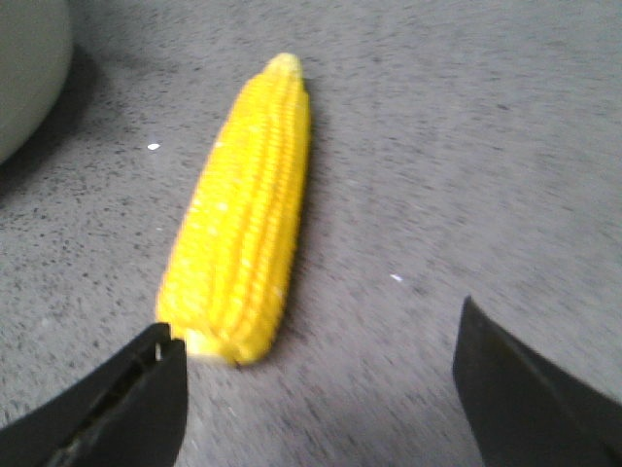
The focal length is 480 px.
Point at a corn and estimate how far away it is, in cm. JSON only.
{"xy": [224, 289], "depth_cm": 18.9}
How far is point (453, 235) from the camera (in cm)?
24.8
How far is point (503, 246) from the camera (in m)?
0.244
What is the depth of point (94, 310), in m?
0.235
